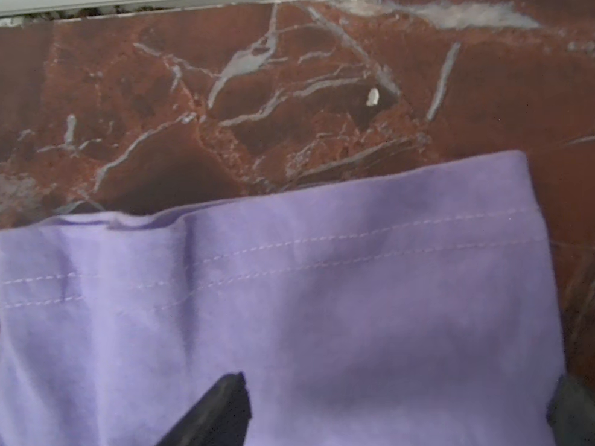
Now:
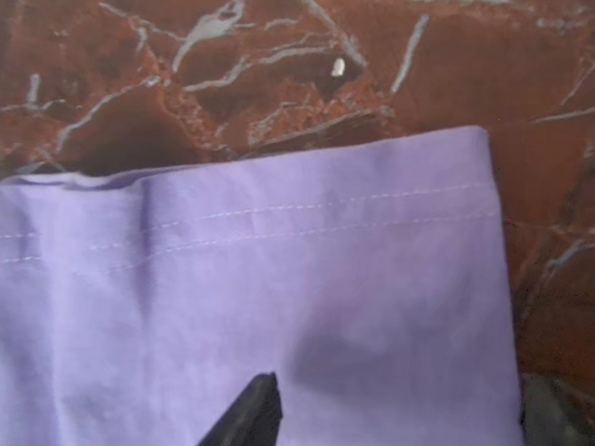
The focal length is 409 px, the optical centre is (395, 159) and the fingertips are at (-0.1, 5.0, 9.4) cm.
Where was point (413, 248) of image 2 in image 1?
[458, 273]
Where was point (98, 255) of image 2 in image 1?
[144, 294]
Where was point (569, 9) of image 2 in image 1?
out of view
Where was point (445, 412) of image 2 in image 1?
[492, 431]
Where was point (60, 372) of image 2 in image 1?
[106, 414]
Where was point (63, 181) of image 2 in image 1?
[104, 220]
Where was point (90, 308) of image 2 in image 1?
[136, 347]
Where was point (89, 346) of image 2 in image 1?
[135, 386]
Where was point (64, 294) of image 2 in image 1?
[109, 334]
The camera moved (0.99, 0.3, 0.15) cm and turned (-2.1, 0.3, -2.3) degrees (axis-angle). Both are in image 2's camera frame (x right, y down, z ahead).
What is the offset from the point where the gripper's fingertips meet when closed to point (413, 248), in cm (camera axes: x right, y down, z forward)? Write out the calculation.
Same point in image 1: (458, 273)
Lens distortion: small
Without the rotation = (458, 273) rotated by (2.1, -0.3, 2.3) degrees = (451, 259)
Parallax in x = 451 - 413 = 38 px
Pixels from centre = 451 - 395 = 56 px
Depth = (focal length × move right - pixels from centre × move ahead) / parallax = (409 × 0.99 - 56 × 0.15) / 38 = (404.91 - 8.4) / 38 = 396.51 / 38 = 10.4 cm
Right of the camera ≈ 0.5 cm
Down from the camera ≈ 2.1 cm
From the fingertips = (right, down, depth) - fingertips = (0.5, 2.1, 10.4) - (-0.1, 5.0, 9.4) = (0.6, -2.9, 1.0) cm
Between the fingers? no
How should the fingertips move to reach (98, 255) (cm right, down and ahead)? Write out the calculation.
Same point in image 1: (144, 294)
Lens distortion: small
Without the rotation = (144, 294) rotated by (2.1, -0.3, 2.3) degrees = (139, 268)
Parallax in x = 139 - 98 = 41 px
Pixels from centre = 139 - 395 = -256 px
Depth = (focal length × move right - pixels from centre × move ahead) / parallax = (409 × 0.99 - (-256) × 0.15) / 41 = (404.91 - (-38.4)) / 41 = 443.31 / 41 = 10.8 cm
Right of the camera = (x - centre x) × depth / focal length = (98 - 395) × 10.8 / 409 = -7.8 cm
Down from the camera = (y - centre y) × depth / focal length = (255 - 159) × 10.8 / 409 = 2.5 cm
From the fingertips = (right, down, depth) - fingertips = (-7.8, 2.5, 10.8) - (-0.1, 5.0, 9.4) = (-7.7, -2.5, 1.4) cm
Between the fingers? no
